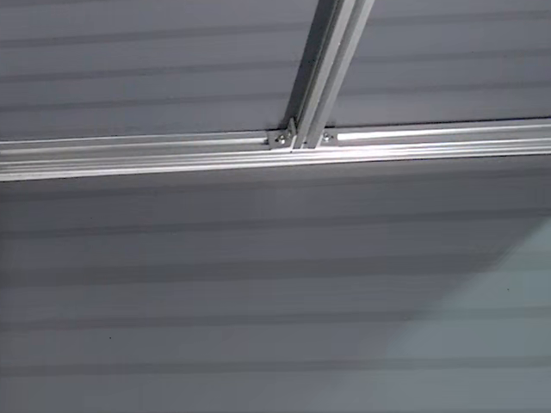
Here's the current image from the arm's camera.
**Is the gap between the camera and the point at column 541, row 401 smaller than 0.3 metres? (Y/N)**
N

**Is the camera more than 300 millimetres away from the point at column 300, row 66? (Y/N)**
Y

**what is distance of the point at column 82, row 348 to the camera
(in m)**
About 0.690 metres.

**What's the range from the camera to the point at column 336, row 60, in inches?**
I'd estimate 27.4 inches.

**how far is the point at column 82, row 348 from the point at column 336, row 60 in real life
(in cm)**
~43.3 centimetres

